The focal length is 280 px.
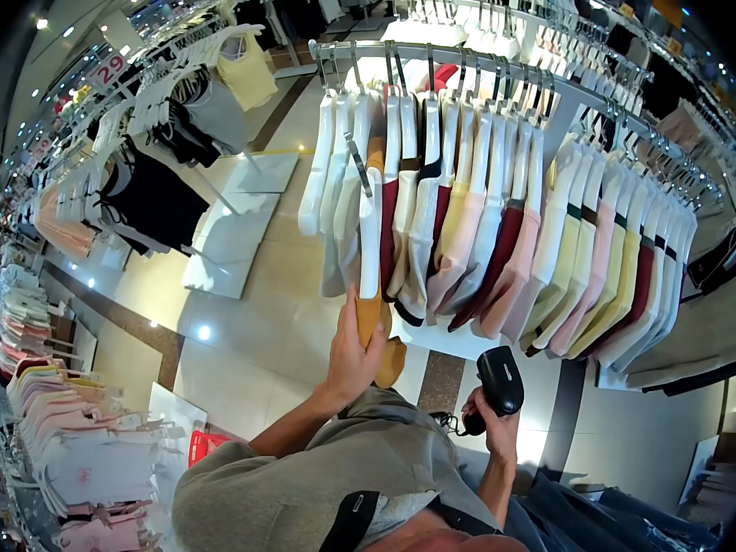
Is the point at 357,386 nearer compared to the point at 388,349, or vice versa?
the point at 357,386

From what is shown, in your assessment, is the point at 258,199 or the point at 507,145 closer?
the point at 507,145

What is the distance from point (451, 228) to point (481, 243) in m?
0.05

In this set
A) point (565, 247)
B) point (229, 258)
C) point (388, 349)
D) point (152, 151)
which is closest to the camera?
point (565, 247)

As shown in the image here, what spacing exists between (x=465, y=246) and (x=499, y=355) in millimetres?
165

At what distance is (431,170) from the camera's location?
1.243 ft

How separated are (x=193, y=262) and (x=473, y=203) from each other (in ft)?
7.16

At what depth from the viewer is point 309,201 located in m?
0.41

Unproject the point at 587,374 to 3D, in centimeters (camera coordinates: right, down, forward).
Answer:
(145.6, 60.5, 135.1)

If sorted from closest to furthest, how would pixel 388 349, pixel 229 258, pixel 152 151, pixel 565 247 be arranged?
1. pixel 565 247
2. pixel 388 349
3. pixel 152 151
4. pixel 229 258

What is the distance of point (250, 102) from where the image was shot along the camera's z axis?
1265 mm

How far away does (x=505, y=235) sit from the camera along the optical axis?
0.37m

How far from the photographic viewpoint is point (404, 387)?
143.9 centimetres

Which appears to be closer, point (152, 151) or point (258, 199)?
point (152, 151)

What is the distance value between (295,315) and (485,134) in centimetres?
163.7

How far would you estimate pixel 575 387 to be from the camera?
1.35 meters

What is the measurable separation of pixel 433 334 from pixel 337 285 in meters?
1.18

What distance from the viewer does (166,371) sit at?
1.72 m

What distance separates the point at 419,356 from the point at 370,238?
50.48 inches

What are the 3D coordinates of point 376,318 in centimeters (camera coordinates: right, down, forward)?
(1.1, 5.6, 37.2)

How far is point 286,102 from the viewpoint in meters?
2.97

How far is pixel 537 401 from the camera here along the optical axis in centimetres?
155.8

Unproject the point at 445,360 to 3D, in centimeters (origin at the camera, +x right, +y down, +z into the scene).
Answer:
(44.1, 46.7, 150.0)
